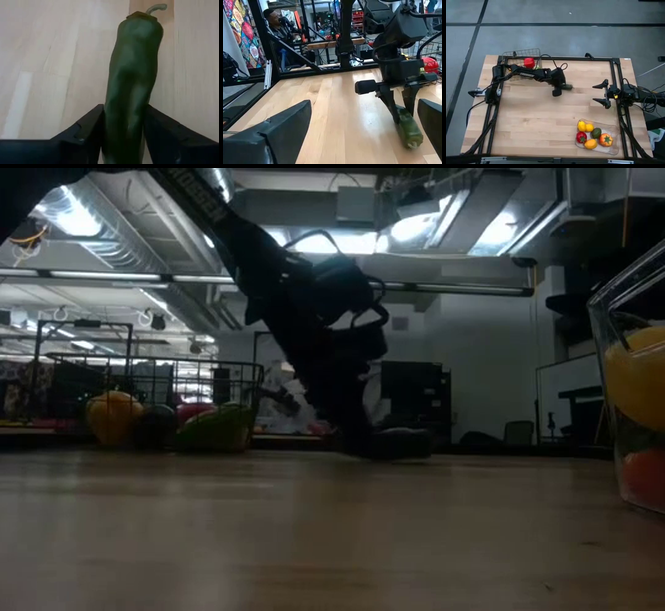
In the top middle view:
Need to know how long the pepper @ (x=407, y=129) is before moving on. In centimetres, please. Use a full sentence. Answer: The longest visible dimension of the pepper @ (x=407, y=129) is 9.1 cm.
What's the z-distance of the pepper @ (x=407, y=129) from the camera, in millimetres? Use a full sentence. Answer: Along the camera's viewing axis, the pepper @ (x=407, y=129) is 291 mm out.
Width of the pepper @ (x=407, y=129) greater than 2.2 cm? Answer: Yes
